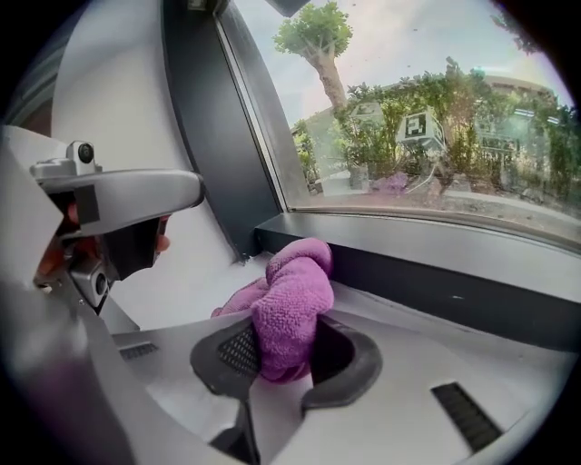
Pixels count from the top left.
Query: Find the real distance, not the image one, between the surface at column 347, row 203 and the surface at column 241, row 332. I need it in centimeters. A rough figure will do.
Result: 19
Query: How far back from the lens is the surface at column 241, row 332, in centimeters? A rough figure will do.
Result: 6
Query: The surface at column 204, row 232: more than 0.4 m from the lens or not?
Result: no
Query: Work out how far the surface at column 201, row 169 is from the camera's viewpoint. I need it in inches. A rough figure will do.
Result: 7
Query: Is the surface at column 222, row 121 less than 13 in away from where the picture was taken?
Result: yes
